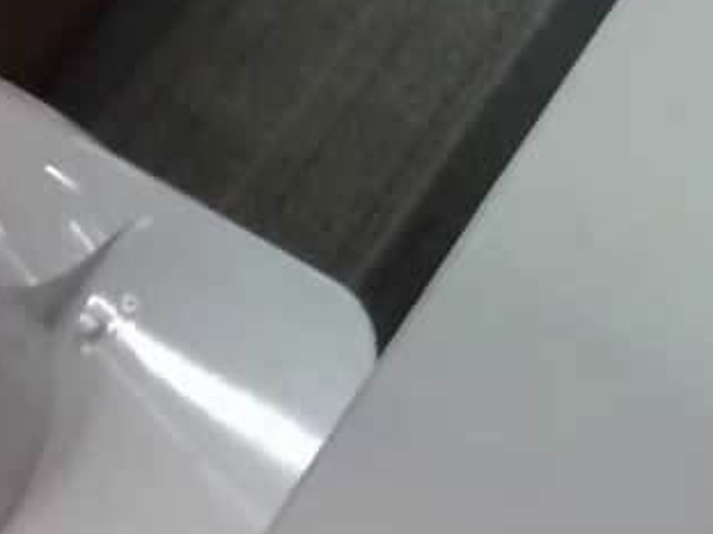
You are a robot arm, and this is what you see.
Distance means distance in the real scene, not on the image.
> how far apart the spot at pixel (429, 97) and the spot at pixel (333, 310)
37.5 cm.
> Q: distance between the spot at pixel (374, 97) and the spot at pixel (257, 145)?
9.6 cm.
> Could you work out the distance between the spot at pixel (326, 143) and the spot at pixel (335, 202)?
5.0 cm.
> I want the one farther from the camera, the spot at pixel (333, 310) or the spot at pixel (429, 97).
The spot at pixel (429, 97).
